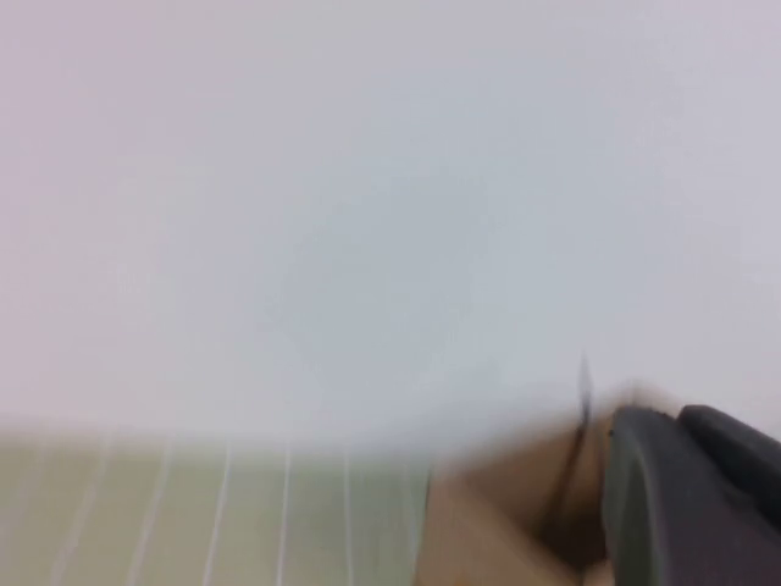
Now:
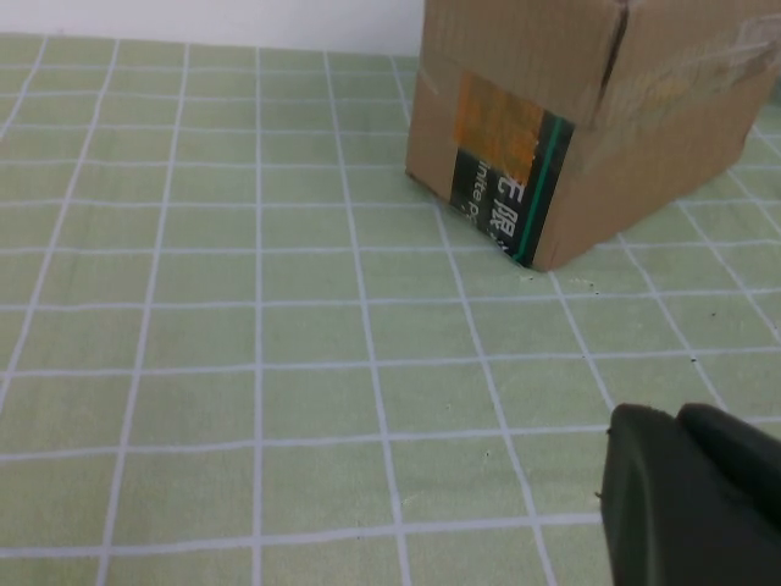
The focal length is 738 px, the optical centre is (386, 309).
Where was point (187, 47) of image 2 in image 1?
[229, 464]
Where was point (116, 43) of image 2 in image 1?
[170, 460]
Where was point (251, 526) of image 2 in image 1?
out of view
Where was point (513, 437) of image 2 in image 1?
out of view
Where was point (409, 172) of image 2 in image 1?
out of view
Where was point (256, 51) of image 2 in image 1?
[288, 469]
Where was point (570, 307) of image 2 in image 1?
out of view
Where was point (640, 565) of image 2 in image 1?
on the gripper
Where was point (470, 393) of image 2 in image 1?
out of view
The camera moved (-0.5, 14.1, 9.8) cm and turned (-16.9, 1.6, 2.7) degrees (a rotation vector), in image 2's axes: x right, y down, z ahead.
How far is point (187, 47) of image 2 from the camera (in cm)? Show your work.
Same point in image 1: (229, 464)
Lens distortion: small
Corrected for the turn = (229, 464) rotated by (16.9, -1.6, -2.7) degrees = (213, 252)
Disparity in y = 252 - 47 = 205 px
Pixels from centre = 252 - 309 = -57 px
Depth = (focal length * move down - pixels from centre * move ahead) / disparity = (738 * 14.1 - (-57) * 9.8) / 205 = (10405.8 - (-558.6)) / 205 = 10964.4 / 205 = 53.5 cm
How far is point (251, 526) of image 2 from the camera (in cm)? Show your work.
Same point in image 1: out of view, so can't triangulate
Estimated depth ≈ 25.9 cm
